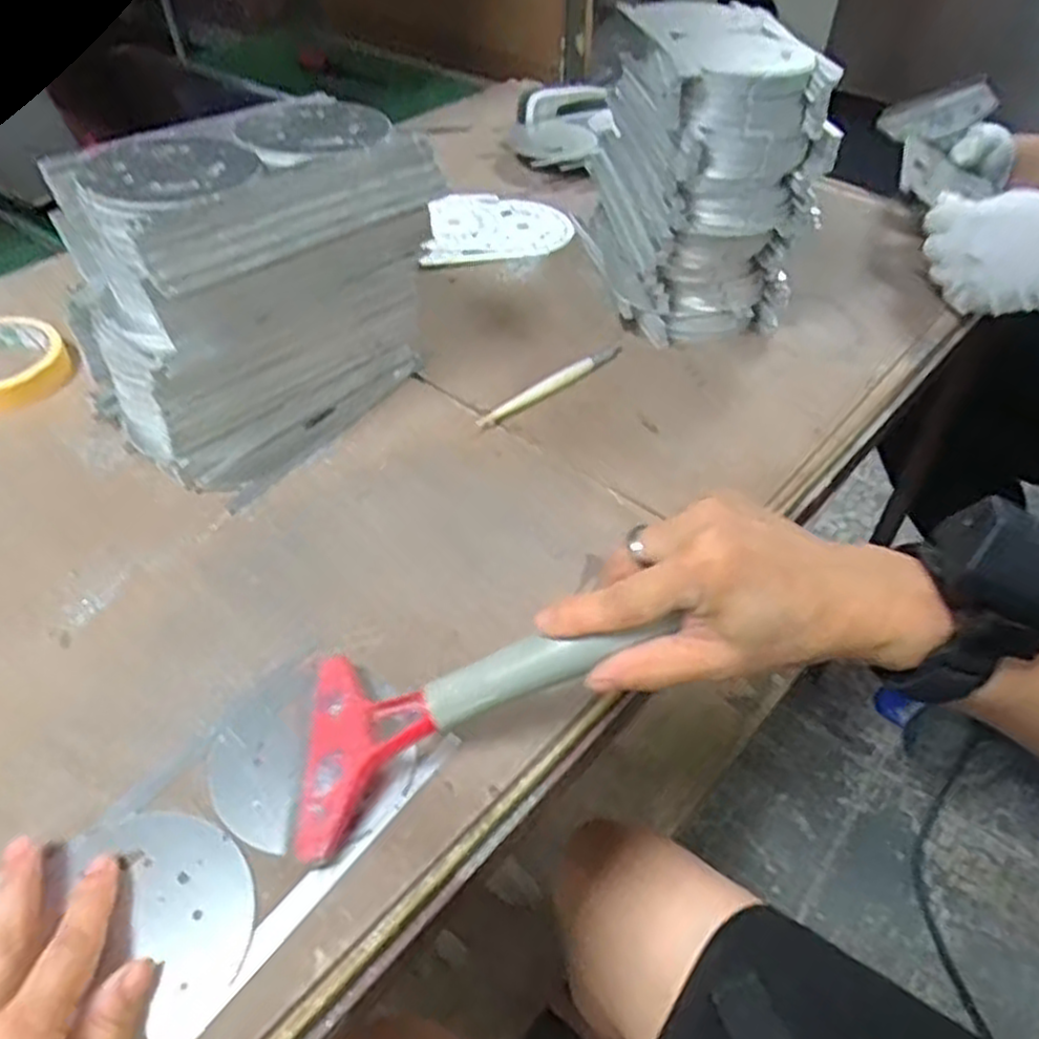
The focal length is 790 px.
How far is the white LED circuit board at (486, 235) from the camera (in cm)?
74.9
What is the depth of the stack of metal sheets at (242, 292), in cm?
51.6
